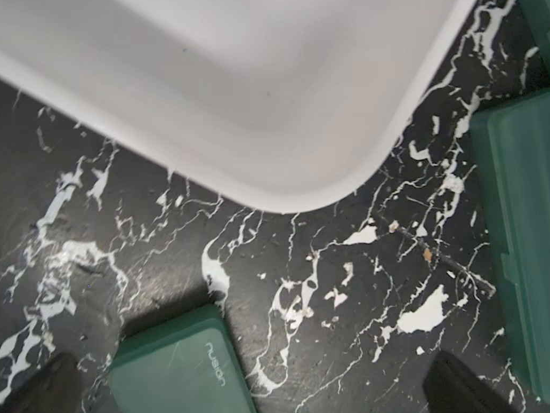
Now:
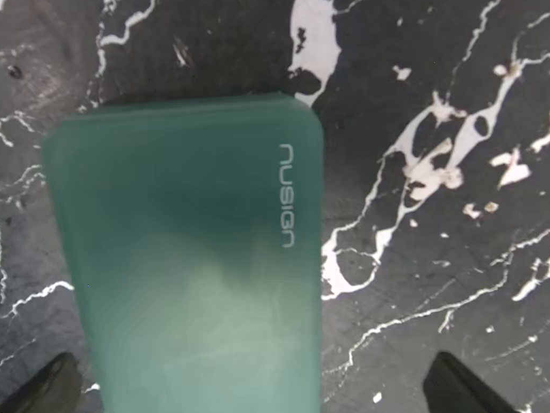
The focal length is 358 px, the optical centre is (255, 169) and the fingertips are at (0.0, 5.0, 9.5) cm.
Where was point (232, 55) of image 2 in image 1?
[180, 297]
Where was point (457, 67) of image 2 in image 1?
[287, 264]
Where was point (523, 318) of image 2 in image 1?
[384, 370]
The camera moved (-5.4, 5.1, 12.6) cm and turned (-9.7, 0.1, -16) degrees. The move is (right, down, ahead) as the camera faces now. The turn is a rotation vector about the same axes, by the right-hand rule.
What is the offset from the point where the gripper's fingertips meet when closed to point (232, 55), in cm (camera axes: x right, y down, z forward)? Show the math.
In image 1: (180, 297)
Lens distortion: small, but non-square pixels can throw off triangulation
Depth by eye: about 10.4 cm
Right of the camera: about -0.7 cm
Down from the camera: about -3.1 cm
Offset = (right, down, depth) - fingertips = (-0.7, -3.1, 10.4) - (0.0, 5.0, 9.5) = (-0.7, -8.1, 0.9) cm
Between the fingers? no
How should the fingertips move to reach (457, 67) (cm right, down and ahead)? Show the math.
In image 1: (287, 264)
Lens distortion: small
Corrected for the turn = (287, 264) rotated by (9.7, -0.1, 16) degrees = (267, 207)
Disparity in x = 267 - 457 = -190 px
Pixels from centre = 267 - 255 = 12 px
Depth = (focal length * move right - pixels from centre * move ahead) / disparity = (358 * (-5.4) - 12 * 12.6) / (-190) = (-1933.2 - 151.2) / (-190) = -2084.4 / (-190) = 11.0 cm
Right of the camera: about 6.3 cm
Down from the camera: about -2.9 cm
Offset = (right, down, depth) - fingertips = (6.3, -2.9, 11.0) - (0.0, 5.0, 9.5) = (6.3, -7.9, 1.5) cm
Between the fingers? no
